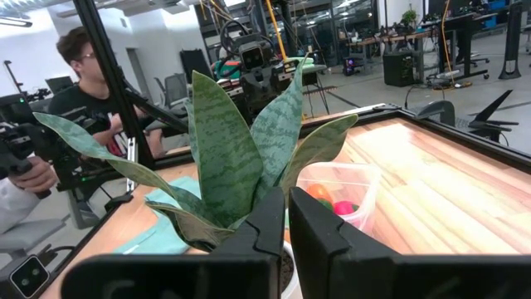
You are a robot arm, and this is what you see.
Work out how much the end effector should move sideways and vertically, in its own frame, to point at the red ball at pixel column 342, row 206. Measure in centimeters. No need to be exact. right by 9, then down by 13
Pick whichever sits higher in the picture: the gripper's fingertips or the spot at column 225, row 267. The gripper's fingertips.
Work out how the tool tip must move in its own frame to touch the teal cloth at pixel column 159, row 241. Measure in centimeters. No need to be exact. left by 18, then down by 23, then forward by 26
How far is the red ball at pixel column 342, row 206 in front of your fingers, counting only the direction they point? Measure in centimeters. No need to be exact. 20
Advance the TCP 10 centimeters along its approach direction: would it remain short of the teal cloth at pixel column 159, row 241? Yes.
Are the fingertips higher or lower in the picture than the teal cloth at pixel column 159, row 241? Higher.
